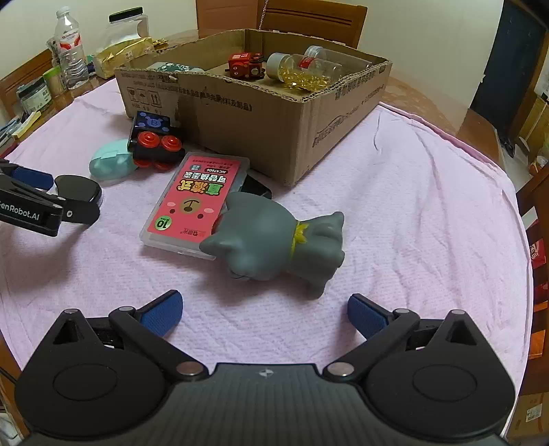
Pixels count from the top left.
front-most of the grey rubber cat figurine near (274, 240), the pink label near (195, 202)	grey rubber cat figurine
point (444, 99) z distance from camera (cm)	38.0
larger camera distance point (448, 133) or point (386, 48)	point (386, 48)
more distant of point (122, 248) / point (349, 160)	point (349, 160)
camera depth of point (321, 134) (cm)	18.5
